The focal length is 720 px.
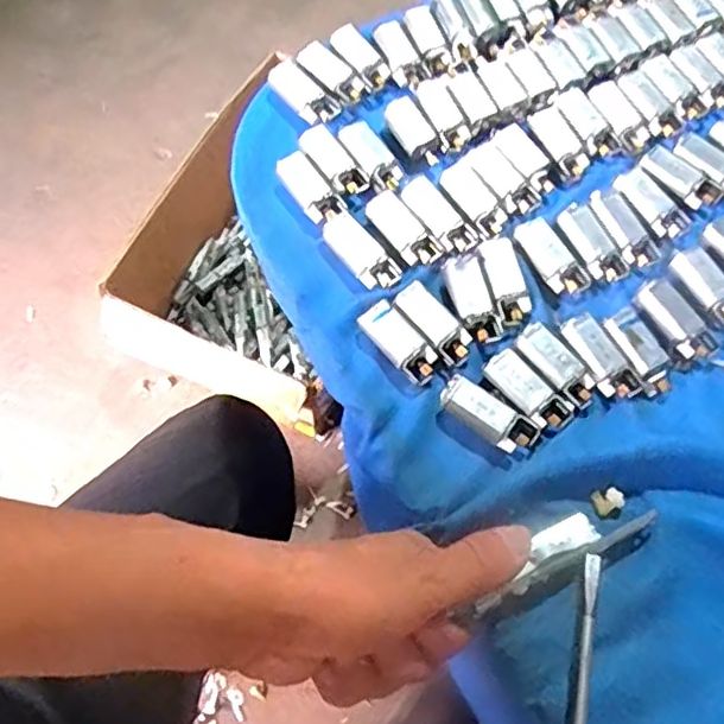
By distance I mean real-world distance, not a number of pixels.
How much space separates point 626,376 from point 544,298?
58mm

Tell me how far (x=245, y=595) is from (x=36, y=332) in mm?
921

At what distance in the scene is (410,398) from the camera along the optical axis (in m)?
0.364

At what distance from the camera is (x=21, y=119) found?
3.921ft

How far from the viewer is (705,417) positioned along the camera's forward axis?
361 mm

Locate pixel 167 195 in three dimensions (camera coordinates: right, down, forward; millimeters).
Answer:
(-251, -215, 933)

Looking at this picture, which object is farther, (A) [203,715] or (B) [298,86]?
(A) [203,715]

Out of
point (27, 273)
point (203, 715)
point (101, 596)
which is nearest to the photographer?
point (101, 596)

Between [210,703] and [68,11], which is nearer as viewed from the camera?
[210,703]

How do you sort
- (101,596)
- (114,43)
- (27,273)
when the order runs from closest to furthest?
(101,596)
(27,273)
(114,43)

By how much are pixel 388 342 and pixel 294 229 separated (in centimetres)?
8.6

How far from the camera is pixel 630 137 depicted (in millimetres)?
416

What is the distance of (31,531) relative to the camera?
26.6 centimetres

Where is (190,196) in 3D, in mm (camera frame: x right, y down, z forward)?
(-230, -222, 968)

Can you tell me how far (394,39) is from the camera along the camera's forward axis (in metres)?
0.435

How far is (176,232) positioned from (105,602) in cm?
78.8

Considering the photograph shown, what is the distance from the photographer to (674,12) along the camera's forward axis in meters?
0.450

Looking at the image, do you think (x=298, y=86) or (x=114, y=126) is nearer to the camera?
(x=298, y=86)

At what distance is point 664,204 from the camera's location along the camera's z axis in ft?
1.297

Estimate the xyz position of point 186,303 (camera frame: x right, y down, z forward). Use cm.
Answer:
(-25.3, -8.5, 104.5)

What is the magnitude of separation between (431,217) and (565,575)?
0.635 feet

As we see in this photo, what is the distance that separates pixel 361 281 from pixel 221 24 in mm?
1047

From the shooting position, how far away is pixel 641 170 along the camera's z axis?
405 mm
